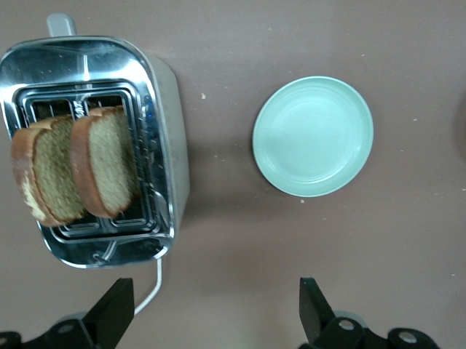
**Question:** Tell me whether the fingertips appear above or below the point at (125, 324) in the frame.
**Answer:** above

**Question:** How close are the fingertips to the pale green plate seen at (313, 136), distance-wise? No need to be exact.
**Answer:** 15 inches

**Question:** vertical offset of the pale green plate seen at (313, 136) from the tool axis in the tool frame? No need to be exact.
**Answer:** up 4 inches

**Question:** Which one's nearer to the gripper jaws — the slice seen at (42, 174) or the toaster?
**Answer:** the slice

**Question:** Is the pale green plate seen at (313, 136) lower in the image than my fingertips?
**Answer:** no

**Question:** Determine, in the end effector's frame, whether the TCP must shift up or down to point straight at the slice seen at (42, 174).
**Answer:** up

